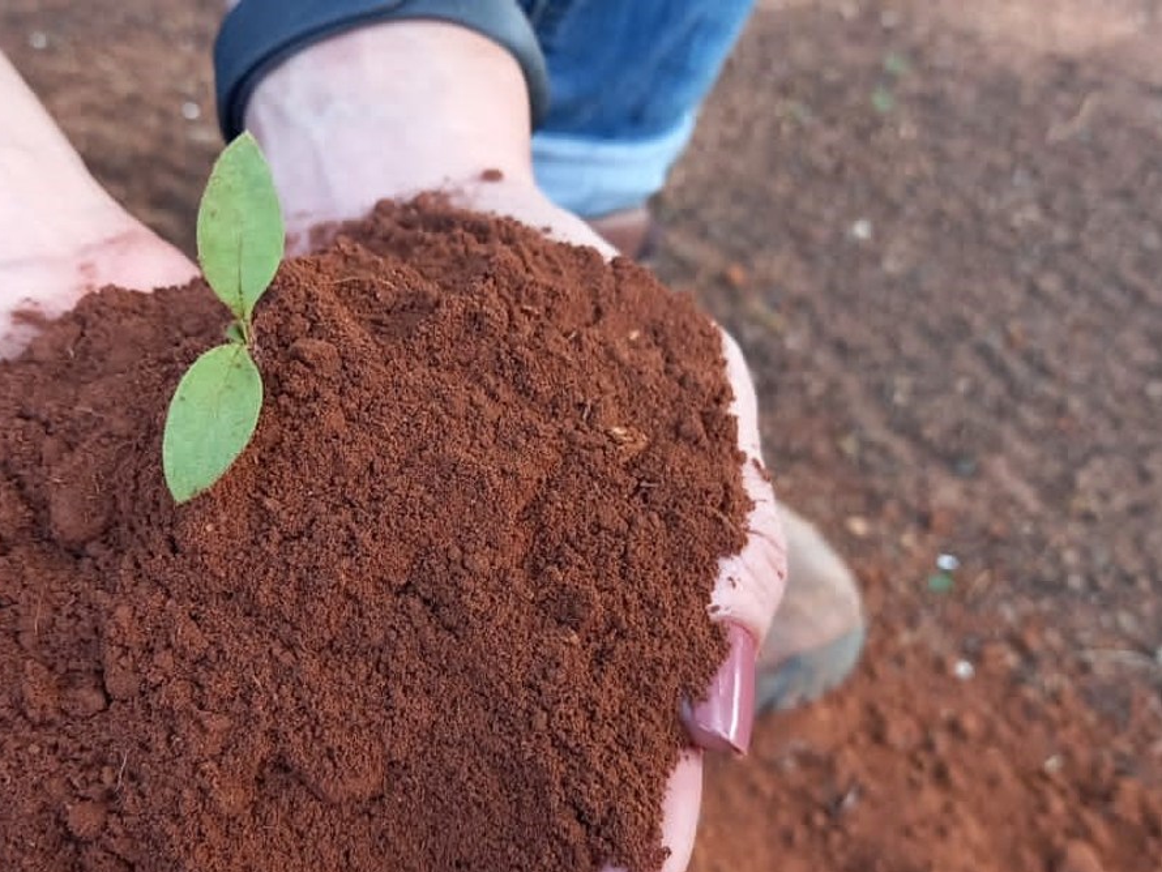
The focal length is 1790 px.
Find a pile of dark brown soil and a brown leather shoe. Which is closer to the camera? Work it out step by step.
Pile of dark brown soil: at (323, 601), depth ≈ 37.0 cm
Brown leather shoe: at (810, 565), depth ≈ 55.8 cm
Depths: 37.0 < 55.8
Answer: pile of dark brown soil
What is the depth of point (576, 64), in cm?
59.5
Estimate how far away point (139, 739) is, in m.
0.362
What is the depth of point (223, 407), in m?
0.358
